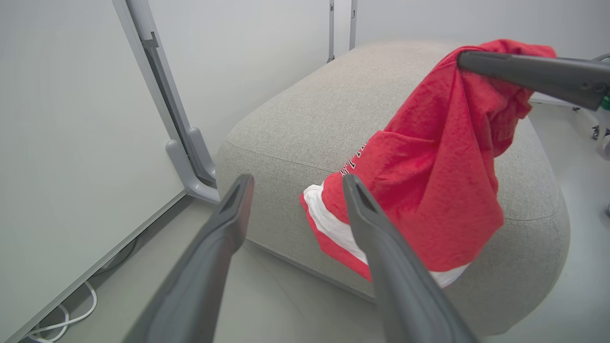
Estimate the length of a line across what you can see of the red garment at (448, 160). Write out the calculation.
Physical span ≈ 10.9 cm
Endpoints: (399, 109), (503, 218)
Span in the image = √((503 − 399)² + (218 − 109)²) = 151 px
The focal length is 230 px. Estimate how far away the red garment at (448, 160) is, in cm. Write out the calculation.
Depth = focal length × physical span ÷ span in the image = 230 × 10.9 ÷ 151 = 16.6 cm
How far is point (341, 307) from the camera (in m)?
0.499
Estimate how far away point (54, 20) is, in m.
0.383
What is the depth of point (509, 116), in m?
0.154
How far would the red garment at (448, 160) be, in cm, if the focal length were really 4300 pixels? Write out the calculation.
Depth = focal length × physical span ÷ span in the image = 4300 × 10.9 ÷ 151 = 310.4 cm
